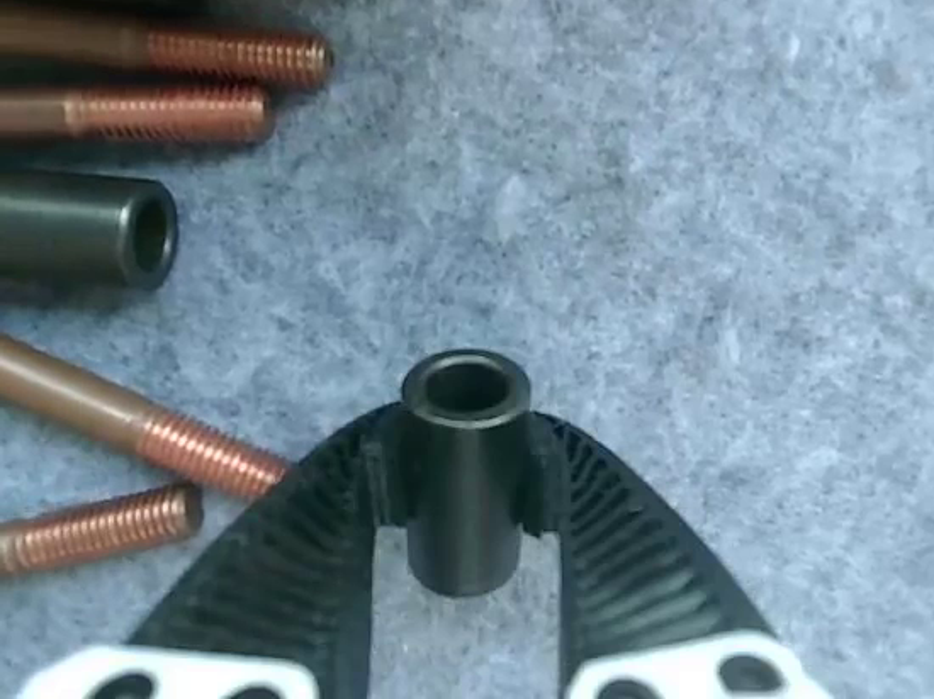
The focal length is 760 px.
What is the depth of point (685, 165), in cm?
13.2
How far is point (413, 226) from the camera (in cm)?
13.5
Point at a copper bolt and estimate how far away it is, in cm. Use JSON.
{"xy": [39, 384], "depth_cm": 12.6}
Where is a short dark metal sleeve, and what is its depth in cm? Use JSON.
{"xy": [70, 224], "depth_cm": 12.2}
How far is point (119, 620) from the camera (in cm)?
14.5
